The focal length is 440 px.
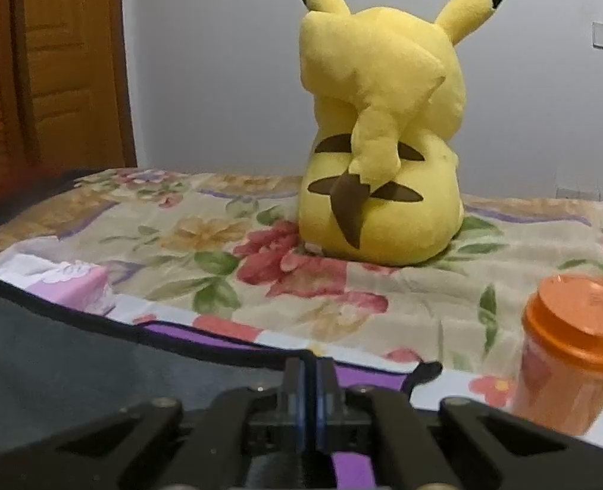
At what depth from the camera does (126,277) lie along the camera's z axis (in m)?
0.609

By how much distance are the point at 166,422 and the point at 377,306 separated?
0.456 m

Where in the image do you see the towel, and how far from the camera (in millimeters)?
(82, 374), 188 millimeters

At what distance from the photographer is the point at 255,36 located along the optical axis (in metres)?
1.590

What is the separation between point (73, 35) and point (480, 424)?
1961mm

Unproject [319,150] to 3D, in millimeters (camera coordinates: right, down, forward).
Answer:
(26, -137, 627)

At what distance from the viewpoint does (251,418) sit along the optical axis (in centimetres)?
8.8

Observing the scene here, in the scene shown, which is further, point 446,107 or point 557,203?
point 557,203

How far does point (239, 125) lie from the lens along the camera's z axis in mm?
1771

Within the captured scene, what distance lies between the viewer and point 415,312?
1.643 feet

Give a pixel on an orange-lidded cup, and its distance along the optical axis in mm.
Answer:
(575, 356), 199 mm

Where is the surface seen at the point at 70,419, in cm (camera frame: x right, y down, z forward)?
(-11.5, 8.4, 18.4)

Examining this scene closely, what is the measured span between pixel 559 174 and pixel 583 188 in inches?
4.33

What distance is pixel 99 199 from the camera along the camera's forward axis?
853mm

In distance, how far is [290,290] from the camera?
0.560 m

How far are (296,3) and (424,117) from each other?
1.181m

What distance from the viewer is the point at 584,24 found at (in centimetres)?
113.9

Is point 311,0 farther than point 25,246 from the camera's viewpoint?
Yes

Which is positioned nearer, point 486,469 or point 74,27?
point 486,469
